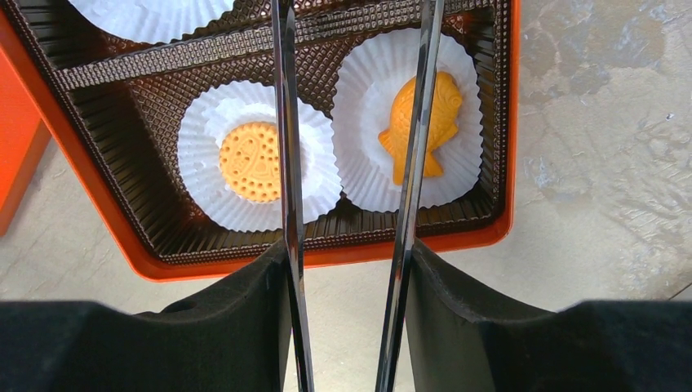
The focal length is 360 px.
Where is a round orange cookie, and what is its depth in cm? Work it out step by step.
Pixel: (253, 162)
Endpoints: (247, 122), (251, 200)
Span in pixels = sqrt((251 - 247)^2 + (200 - 122)^2) = 78 px
Physical span: about 4.6 cm
Distance = focal length * physical span / span in pixels = 360 * 4.6 / 78 = 21.2 cm
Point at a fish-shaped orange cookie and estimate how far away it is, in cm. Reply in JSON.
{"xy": [441, 119], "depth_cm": 17.8}
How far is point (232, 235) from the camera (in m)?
0.207
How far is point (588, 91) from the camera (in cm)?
18.8
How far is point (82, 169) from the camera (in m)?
0.164
